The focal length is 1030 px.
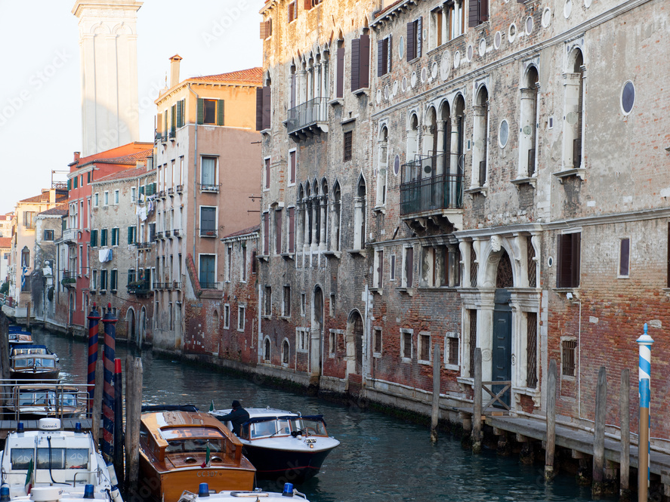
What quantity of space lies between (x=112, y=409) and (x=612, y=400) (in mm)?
8172

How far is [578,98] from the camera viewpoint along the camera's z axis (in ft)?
57.8

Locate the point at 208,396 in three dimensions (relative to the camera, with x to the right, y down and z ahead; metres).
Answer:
(-3.61, 4.14, 29.30)

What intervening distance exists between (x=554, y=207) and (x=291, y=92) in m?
15.4

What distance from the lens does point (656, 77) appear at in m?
15.1

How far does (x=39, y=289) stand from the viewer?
76739mm

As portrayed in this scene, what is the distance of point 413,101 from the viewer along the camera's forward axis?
2366 centimetres

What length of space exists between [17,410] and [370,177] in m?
11.9

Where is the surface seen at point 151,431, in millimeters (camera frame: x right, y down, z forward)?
(-2828, 2782, 15873)

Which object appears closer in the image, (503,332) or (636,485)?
(636,485)

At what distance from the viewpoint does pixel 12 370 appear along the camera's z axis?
3050cm

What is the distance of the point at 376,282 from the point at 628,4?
11.4 metres

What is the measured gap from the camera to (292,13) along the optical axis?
3202 cm

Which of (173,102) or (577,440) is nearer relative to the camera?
(577,440)

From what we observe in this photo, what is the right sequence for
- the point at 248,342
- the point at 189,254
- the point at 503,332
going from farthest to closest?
1. the point at 189,254
2. the point at 248,342
3. the point at 503,332

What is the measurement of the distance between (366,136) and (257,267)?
10424mm

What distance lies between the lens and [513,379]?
19182mm

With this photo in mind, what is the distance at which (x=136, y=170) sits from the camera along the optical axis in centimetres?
5603

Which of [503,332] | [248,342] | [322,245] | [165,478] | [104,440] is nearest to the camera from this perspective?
[165,478]

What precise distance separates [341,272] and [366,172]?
10.2 feet

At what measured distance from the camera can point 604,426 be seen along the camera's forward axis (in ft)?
48.1

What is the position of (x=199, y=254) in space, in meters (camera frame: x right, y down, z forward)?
(-5.76, 0.16, 43.65)

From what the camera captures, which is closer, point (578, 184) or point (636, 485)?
point (636, 485)
